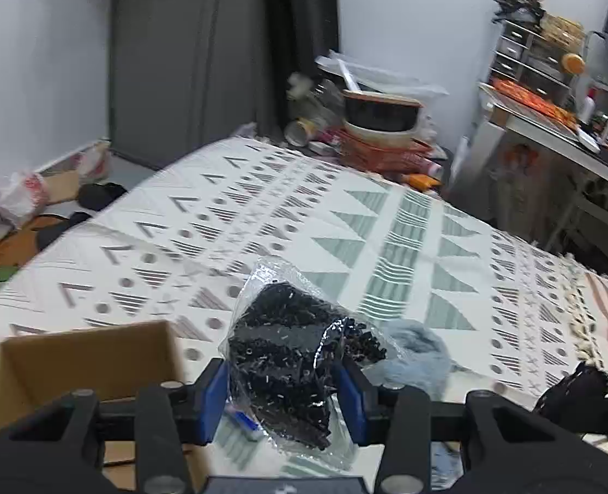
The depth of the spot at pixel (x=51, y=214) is 1.221 metres.
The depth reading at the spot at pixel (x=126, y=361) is 0.309 metres.
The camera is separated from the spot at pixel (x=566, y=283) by 0.618 metres.
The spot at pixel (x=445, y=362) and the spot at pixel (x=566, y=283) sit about 0.431 metres from each other.
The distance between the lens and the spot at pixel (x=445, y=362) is 0.356 metres.
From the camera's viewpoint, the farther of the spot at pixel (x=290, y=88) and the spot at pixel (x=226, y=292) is the spot at pixel (x=290, y=88).
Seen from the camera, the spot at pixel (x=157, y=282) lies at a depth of 0.458 metres.
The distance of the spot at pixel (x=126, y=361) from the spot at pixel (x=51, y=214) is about 1.189 metres.
